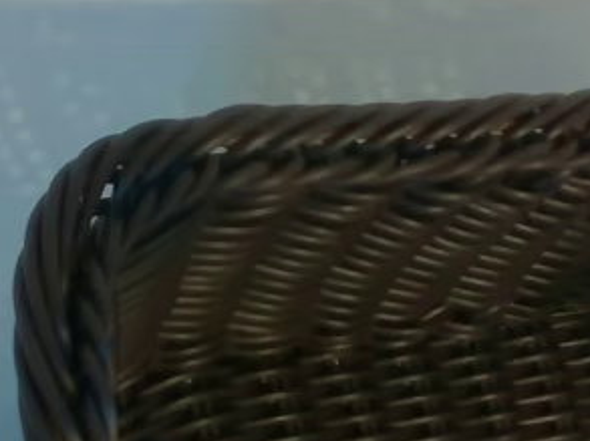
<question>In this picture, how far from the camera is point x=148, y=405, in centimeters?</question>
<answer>21.4 cm</answer>
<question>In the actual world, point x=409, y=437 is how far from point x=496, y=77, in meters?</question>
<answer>0.097 m</answer>
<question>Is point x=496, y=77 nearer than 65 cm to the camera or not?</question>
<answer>yes</answer>
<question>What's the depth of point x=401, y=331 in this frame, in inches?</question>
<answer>9.1 in</answer>
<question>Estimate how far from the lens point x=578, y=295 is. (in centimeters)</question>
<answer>24.5 cm</answer>
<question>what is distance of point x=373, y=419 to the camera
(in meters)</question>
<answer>0.228 m</answer>
